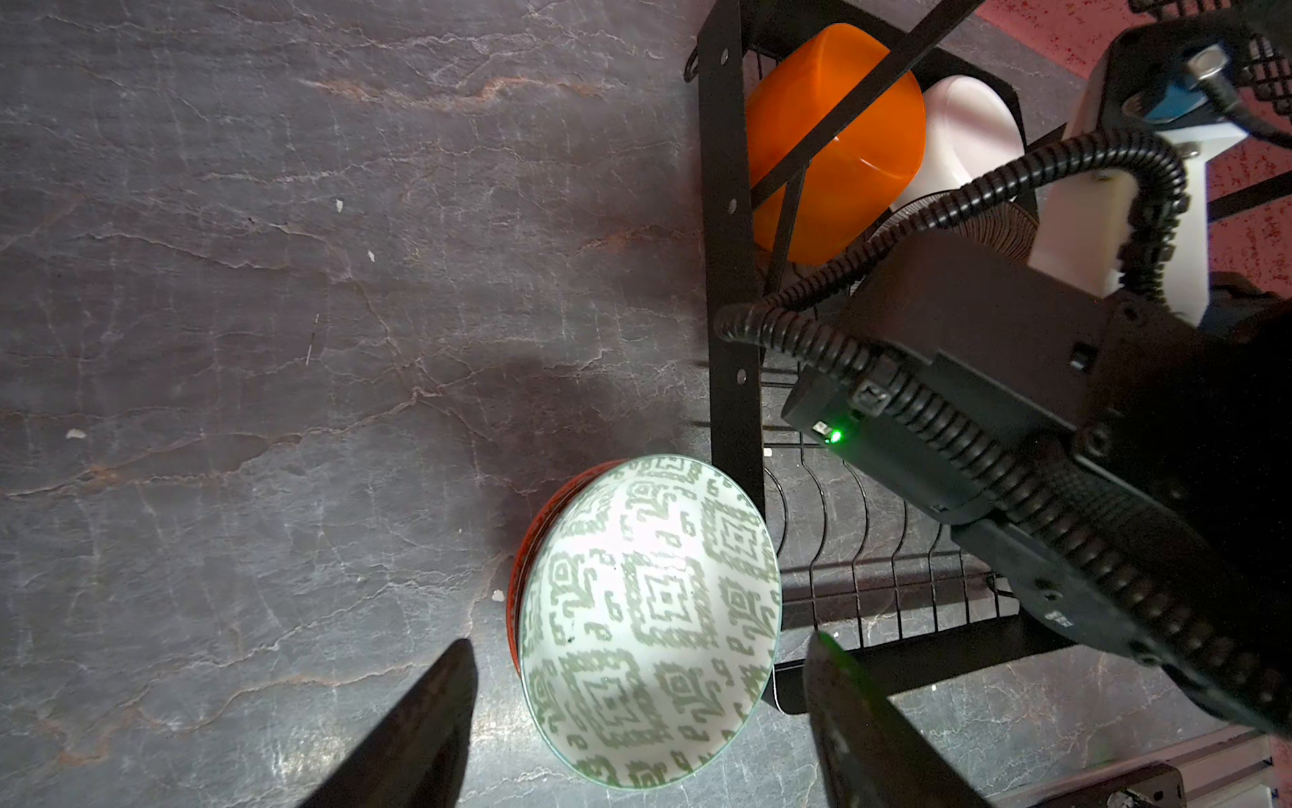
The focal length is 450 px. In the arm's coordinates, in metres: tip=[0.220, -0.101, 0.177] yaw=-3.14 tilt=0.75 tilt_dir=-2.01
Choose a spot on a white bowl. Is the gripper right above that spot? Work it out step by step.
White bowl: at (653, 590)
Where the gripper would land: (555, 583)
Offset right in the image ≈ 0.049 m
Offset up in the image ≈ -0.009 m
Image right, in the arm's axes = (cos(yaw), sin(yaw)) = (cos(-3.14), sin(-3.14)) = (-1.000, -0.002)
Image up, in the arm's axes = (-sin(yaw), cos(yaw)) = (0.002, -1.000)
Move = offset right · image right + offset up · image up = 0.049 · (-1.000, -0.002) + (-0.009) · (0.002, -1.000) = (-0.049, 0.009) m
Goal = tip + move = (0.220, -0.101) + (-0.049, 0.009) = (0.171, -0.092) m
Distance to move = √((-0.049)² + 0.009²) = 0.050 m
Lined up (within 0.02 m)? 0.050 ≥ 0.02, so no
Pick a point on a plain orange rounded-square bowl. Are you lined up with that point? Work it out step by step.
Plain orange rounded-square bowl: at (863, 170)
Where the gripper would land: (555, 583)
Offset right in the image ≈ 0.153 m
Offset up in the image ≈ 0.193 m
Image right, in the arm's axes = (cos(yaw), sin(yaw)) = (cos(-3.14), sin(-3.14)) = (-1.000, -0.002)
Image up, in the arm's axes = (-sin(yaw), cos(yaw)) = (0.002, -1.000)
Move = offset right · image right + offset up · image up = 0.153 · (-1.000, -0.002) + 0.193 · (0.002, -1.000) = (-0.153, -0.193) m
Goal = tip + move = (0.220, -0.101) + (-0.153, -0.193) = (0.067, -0.294) m
Distance to move = √((-0.153)² + (-0.193)²) = 0.246 m
Lined up (within 0.02 m)? 0.246 ≥ 0.02, so no
